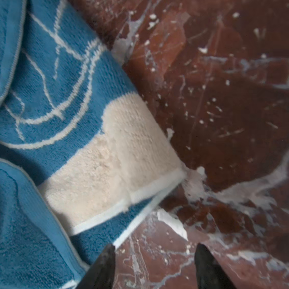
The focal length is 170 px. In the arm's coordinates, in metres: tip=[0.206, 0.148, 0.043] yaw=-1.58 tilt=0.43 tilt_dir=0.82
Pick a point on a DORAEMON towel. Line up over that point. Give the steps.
DORAEMON towel: at (34, 92)
Spot straight below the gripper: (165, 220)
Gap right in the picture ≈ -0.092 m
Gap up in the picture ≈ 0.085 m
Picture right, in the arm's axes = (cos(yaw), sin(yaw)) = (cos(-1.58), sin(-1.58)) = (-0.009, -1.000)
Picture up, in the arm's axes = (-sin(yaw), cos(yaw)) = (1.000, -0.009)
Move = gap right × picture right + gap up × picture up = -0.092 × (-0.009, -1.000) + 0.085 × (1.000, -0.009) = (0.086, 0.091) m
Goal = tip + move = (0.206, 0.148) + (0.086, 0.091) = (0.292, 0.239) m
Distance to move = √(0.086² + 0.091²) = 0.125 m
Lined up before moving (within 0.02 m)? 0.125 ≥ 0.02, so no
